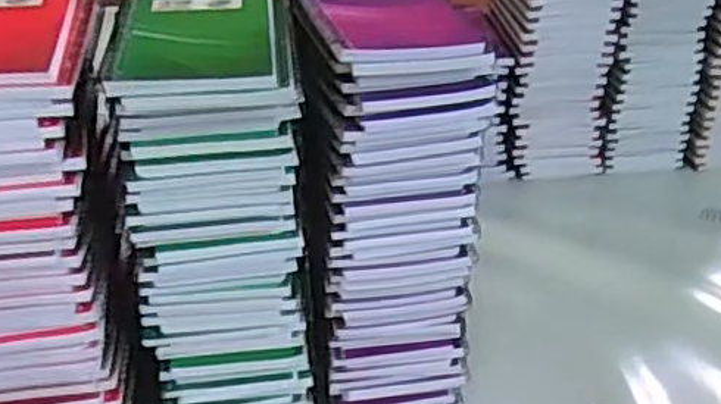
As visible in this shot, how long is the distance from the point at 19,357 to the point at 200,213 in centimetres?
13.4

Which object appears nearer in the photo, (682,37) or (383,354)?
(383,354)

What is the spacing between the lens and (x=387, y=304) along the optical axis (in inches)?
22.17

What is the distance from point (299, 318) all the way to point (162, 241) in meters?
0.100

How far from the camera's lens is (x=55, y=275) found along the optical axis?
0.498m

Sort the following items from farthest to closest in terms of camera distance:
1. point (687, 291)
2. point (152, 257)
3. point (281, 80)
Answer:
1. point (687, 291)
2. point (152, 257)
3. point (281, 80)

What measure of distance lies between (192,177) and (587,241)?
1.404 feet

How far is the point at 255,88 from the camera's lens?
0.445 m

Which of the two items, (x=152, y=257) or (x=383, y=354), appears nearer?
(x=152, y=257)

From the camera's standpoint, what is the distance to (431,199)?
1.729ft

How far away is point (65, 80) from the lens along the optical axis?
1.487 feet

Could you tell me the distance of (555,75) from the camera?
836 millimetres

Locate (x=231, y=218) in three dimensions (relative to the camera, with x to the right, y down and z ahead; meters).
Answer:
(-0.071, 0.009, 0.500)

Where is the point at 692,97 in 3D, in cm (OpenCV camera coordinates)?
(34.3, -10.9, 87.1)

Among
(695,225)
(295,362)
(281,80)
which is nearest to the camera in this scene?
(281,80)

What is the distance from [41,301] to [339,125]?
18.9 cm

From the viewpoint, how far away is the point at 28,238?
48.6cm

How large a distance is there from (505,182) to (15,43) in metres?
0.525

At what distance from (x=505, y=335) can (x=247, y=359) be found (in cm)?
21.8

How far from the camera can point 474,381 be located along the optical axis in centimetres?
64.1

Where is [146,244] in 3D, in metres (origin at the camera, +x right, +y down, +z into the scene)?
(-0.116, 0.024, 0.498)

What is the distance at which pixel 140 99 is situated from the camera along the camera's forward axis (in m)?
0.442

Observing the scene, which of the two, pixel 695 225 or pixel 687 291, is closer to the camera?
pixel 687 291
